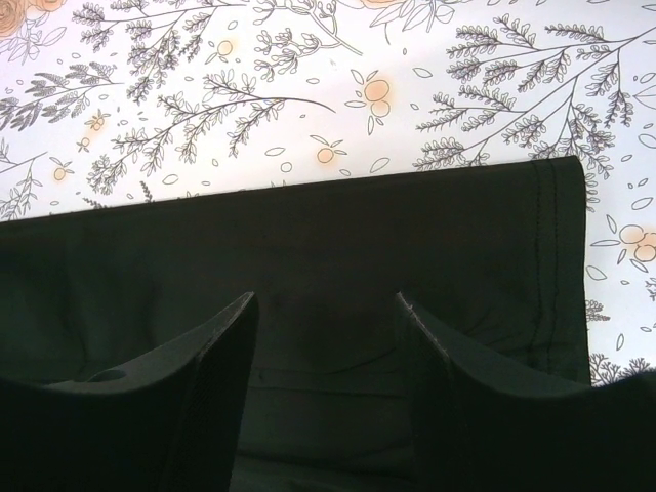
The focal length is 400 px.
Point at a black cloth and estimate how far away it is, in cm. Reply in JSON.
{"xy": [100, 286], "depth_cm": 23.5}
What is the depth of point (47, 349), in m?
0.244
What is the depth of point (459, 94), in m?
0.197
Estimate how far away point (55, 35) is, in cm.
26.1
